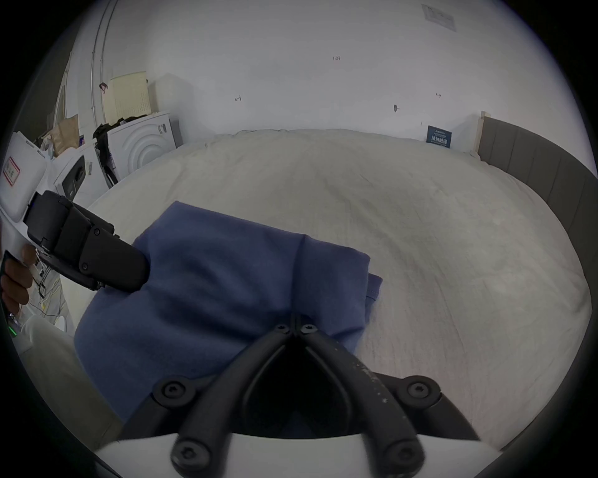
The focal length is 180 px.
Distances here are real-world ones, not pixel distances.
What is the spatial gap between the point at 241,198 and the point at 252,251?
0.158 m

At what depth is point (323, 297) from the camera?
0.335ft

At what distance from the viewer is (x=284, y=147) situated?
1.534ft

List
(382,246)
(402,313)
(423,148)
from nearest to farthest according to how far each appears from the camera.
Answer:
(402,313)
(382,246)
(423,148)

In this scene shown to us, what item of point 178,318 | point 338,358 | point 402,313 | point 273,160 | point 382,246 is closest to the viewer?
point 338,358

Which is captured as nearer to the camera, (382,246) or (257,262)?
(257,262)

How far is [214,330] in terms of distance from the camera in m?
0.093

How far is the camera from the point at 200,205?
242mm

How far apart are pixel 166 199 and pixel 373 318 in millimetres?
376

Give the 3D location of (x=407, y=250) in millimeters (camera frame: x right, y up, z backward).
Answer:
(110, -11, -159)

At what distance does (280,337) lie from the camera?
0.079 m

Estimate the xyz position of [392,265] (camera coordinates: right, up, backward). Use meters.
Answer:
(0.086, -0.024, -0.148)

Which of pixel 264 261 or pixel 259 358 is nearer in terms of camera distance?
pixel 259 358

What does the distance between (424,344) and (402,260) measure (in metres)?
0.081

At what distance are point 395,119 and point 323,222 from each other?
1042 millimetres

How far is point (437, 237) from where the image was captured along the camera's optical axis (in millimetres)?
168

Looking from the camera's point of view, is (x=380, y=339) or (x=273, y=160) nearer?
(x=380, y=339)

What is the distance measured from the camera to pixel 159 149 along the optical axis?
0.928 meters

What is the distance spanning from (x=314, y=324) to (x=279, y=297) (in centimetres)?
2.8

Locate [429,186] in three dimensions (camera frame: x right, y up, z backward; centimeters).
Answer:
(24.3, 9.9, -26.3)

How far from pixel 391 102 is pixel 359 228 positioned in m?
1.042

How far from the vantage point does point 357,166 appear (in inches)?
12.73

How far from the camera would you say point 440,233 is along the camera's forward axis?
6.75 inches
